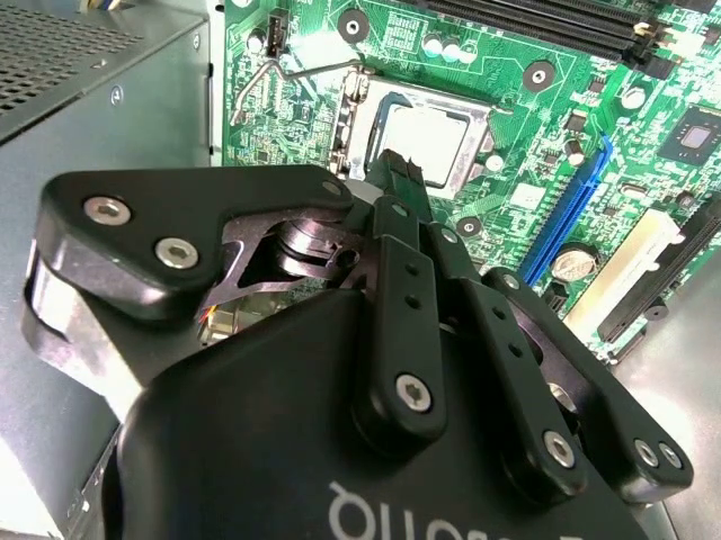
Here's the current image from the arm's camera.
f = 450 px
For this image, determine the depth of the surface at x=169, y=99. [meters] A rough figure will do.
0.16 meters.

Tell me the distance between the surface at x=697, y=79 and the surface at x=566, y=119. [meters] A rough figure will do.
0.05 meters.

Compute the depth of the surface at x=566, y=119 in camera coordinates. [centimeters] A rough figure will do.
18 centimeters.

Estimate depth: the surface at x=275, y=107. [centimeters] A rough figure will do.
19 centimeters.

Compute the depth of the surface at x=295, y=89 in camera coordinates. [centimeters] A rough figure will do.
19 centimeters.

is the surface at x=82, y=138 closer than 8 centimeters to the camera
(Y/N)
N.

